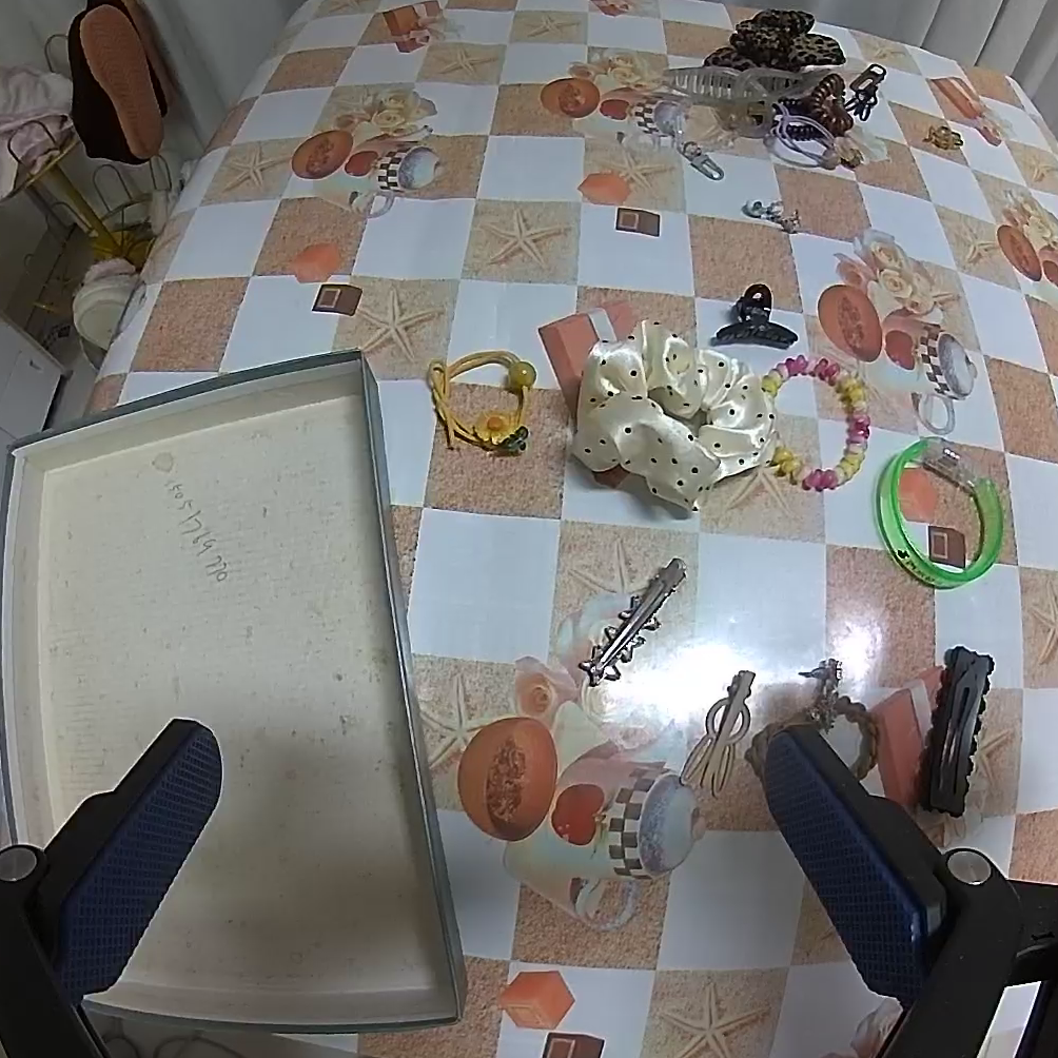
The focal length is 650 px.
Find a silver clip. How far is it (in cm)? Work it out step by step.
Pixel: (625, 639)
Edge pixels: (589, 684), (683, 563)
Size in pixels = √((683 − 589)² + (684 − 563)²) = 153 px
Physical size ≈ 6.8 cm
Distance from the camera = focal length × physical size / size in pixels = 650 × 6.8 / 153 = 28.9 cm
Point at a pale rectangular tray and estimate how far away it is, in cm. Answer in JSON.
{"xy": [197, 548], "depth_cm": 29.5}
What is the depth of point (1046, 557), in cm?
26.6
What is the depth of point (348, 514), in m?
0.30
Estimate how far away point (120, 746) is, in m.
0.27
